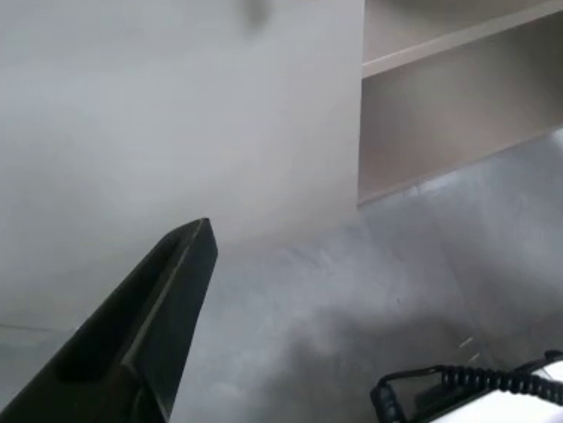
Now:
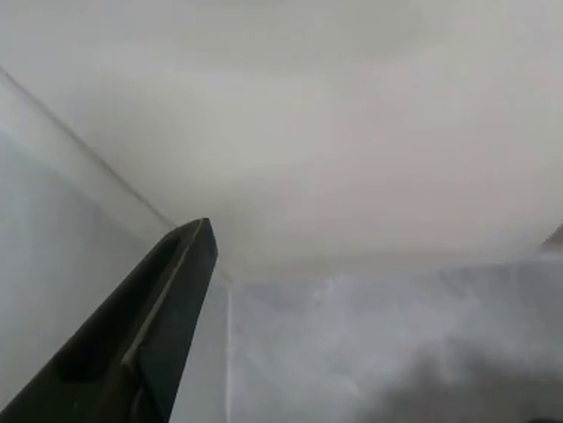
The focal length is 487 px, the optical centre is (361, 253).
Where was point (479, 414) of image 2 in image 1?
[363, 376]
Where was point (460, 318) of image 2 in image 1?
[320, 288]
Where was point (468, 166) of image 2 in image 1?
[176, 166]
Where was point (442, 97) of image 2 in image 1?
[36, 120]
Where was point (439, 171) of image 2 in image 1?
[147, 180]
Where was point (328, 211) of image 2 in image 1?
[66, 250]
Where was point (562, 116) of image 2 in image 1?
[222, 93]
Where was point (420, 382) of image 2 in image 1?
[298, 363]
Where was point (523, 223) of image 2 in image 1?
[312, 189]
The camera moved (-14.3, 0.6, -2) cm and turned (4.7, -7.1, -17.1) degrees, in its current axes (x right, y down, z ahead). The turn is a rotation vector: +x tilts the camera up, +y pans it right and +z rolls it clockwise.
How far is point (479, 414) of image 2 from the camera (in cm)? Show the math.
Match in image 1: (363, 376)
Lens distortion: small
Corrected for the turn = (363, 376) rotated by (-4.7, 7.1, 17.1) degrees = (380, 424)
Parallax in x = 380 - 479 = -99 px
Pixels from centre = 380 - 361 = 19 px
Depth = (focal length · move right - pixels from centre · move ahead) / parallax = (487 · (-14.3) - 19 · (-2)) / (-99) = (-6964.1 - (-38)) / (-99) = -6926.1 / (-99) = 70.0 cm
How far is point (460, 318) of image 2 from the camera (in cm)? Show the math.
Match in image 1: (320, 288)
Lens distortion: small
Corrected for the turn = (320, 288) rotated by (-4.7, 7.1, 17.1) degrees = (365, 323)
Parallax in x = 365 - 460 = -95 px
Pixels from centre = 365 - 361 = 4 px
Depth = (focal length · move right - pixels from centre · move ahead) / parallax = (487 · (-14.3) - 4 · (-2)) / (-95) = (-6964.1 - (-8)) / (-95) = -6956.1 / (-95) = 73.2 cm
